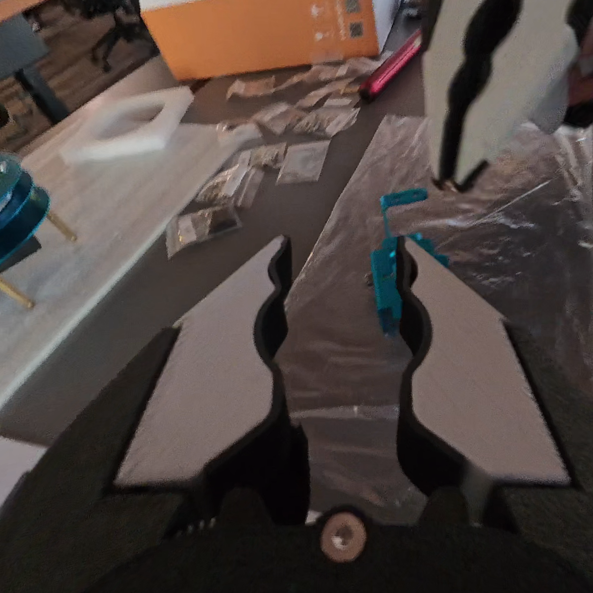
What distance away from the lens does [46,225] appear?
0.400 meters

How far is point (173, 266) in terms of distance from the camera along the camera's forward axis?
31.7cm

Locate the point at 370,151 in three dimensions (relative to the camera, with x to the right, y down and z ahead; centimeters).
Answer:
(6.6, -12.6, 33.5)

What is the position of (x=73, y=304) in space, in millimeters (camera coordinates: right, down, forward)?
(-158, 5, 316)

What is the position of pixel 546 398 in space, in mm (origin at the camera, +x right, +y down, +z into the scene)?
(47, 19, 70)

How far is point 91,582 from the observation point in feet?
0.185

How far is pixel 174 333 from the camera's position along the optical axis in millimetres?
95

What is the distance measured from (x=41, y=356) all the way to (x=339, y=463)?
0.716 feet

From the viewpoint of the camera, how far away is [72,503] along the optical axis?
65 millimetres

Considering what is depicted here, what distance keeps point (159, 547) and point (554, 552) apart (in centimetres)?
5.2

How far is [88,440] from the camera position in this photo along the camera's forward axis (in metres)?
0.074

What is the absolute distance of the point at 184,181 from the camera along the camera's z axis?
38.2cm

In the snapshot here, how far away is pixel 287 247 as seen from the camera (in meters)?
0.130

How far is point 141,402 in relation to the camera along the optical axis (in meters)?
0.080
